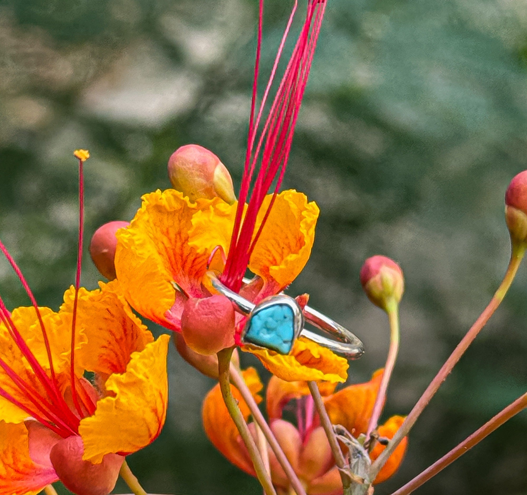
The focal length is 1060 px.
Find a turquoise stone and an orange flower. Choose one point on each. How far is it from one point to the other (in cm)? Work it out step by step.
Turquoise stone: pixel (272, 328), depth ≈ 12.7 cm
Orange flower: pixel (189, 249), depth ≈ 14.3 cm
Difference in the image plane ≈ 1.4 cm
Depth difference = 14.3 - 12.7 = 1.6 cm
Straight-line distance = √(difference in the image plane² + depth difference²) = √(1.4² + 1.6²) = 2.1 cm
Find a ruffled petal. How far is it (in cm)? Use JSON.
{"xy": [160, 254], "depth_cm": 14.1}
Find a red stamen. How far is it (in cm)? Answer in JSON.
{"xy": [76, 282], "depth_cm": 14.0}
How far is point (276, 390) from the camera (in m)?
0.186
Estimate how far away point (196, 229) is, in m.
0.142
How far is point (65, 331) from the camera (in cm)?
14.2
